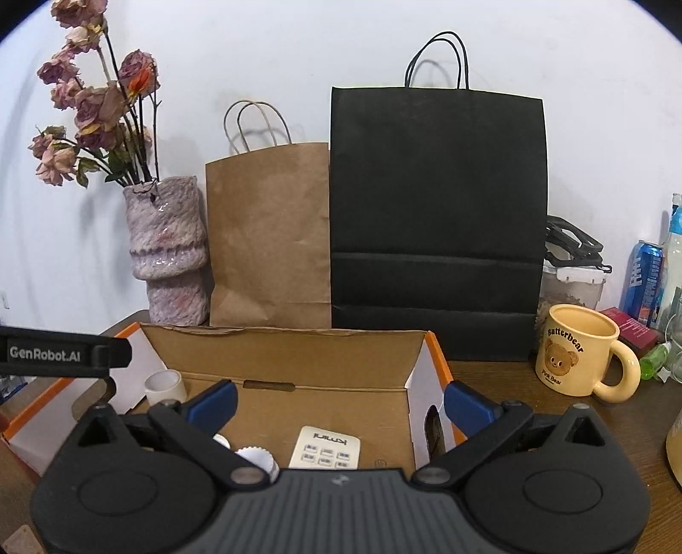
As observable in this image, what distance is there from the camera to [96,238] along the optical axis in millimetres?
569

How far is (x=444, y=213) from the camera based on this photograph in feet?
1.07

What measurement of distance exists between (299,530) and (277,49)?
0.56 meters

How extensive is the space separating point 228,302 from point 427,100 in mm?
396

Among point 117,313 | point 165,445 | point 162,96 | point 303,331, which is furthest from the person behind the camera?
point 117,313

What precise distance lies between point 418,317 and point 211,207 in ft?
1.15

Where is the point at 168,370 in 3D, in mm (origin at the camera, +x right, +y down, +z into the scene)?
(-192, 69, 306)

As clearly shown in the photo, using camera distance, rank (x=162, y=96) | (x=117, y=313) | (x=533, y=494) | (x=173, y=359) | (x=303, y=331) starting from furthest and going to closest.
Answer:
(x=117, y=313) > (x=162, y=96) > (x=173, y=359) > (x=303, y=331) > (x=533, y=494)

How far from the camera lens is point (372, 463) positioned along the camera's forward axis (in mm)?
229

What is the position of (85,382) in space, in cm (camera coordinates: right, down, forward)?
(-24.7, 7.1, 22.3)

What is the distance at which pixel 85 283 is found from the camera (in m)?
0.62

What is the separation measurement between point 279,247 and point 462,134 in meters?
0.27

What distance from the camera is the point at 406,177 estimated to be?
12.69 inches

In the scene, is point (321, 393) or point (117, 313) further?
point (117, 313)

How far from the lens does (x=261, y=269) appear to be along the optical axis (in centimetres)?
43.0

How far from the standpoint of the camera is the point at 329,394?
31.9 cm

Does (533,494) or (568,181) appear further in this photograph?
(568,181)

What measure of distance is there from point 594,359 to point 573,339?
0.04 m

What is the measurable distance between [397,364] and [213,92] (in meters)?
0.51

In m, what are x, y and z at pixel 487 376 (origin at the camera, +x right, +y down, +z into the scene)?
(0.170, 0.080, 0.338)

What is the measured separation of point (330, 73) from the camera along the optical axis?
37.7 cm

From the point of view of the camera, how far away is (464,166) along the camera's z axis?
30.4cm
